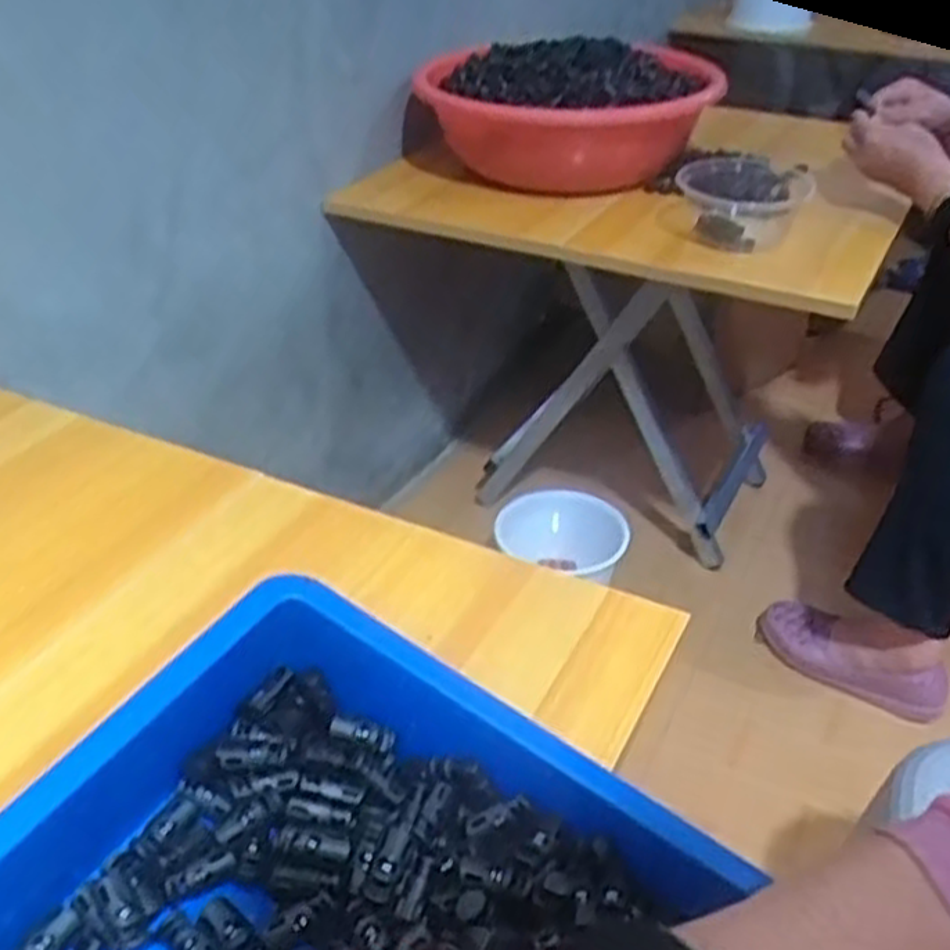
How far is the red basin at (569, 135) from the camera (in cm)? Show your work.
Opposite edges: (412, 91), (726, 87)
Actual size ≈ 38.9 cm
Apparent size = sqrt((726 - 412)^2 + (91 - 87)^2) = 314 px
Focal length ≈ 980 px
Depth = focal length * actual size / apparent size = 980 * 38.9 / 314 = 121.4 cm
